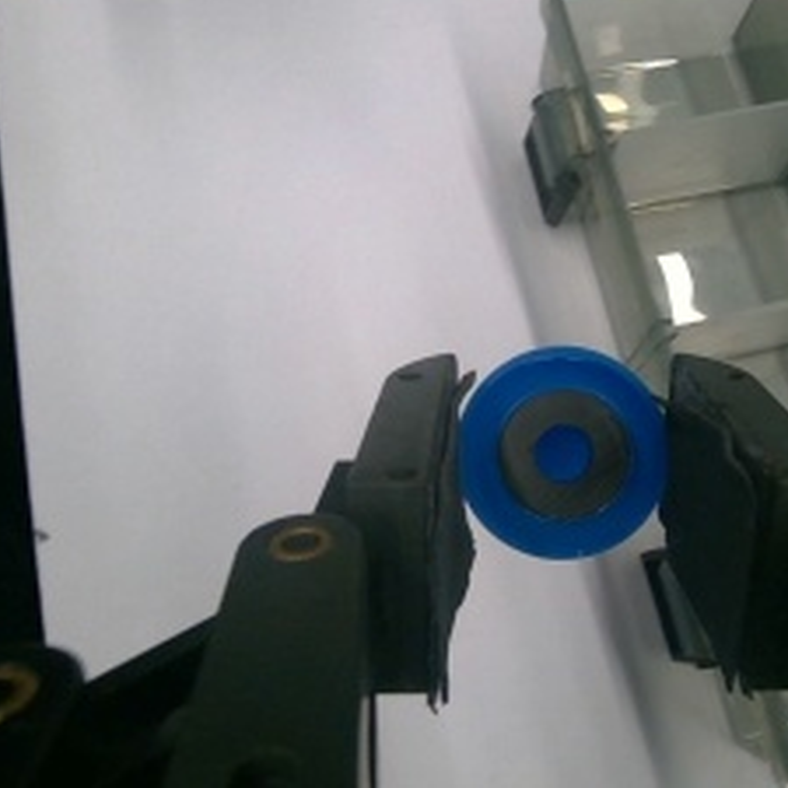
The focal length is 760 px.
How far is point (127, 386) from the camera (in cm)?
19.6
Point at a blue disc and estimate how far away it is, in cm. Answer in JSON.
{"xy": [565, 376], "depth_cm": 8.8}
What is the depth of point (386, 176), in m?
0.22
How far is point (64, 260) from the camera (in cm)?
20.3
